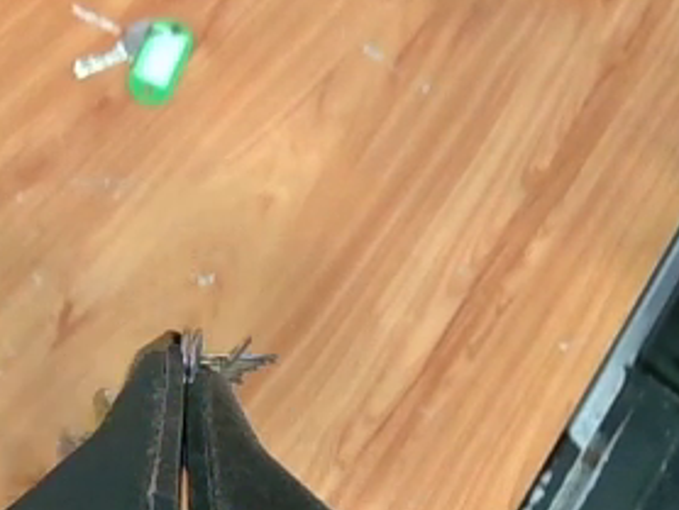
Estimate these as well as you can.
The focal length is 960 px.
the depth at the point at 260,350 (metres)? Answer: 0.420 metres
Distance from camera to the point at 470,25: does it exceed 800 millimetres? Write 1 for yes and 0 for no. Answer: 0
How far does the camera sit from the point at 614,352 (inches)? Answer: 18.8 inches
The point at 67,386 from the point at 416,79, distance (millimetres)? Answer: 241 millimetres
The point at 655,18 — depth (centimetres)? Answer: 57.4 centimetres
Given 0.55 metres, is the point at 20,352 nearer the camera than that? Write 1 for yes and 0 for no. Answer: 1
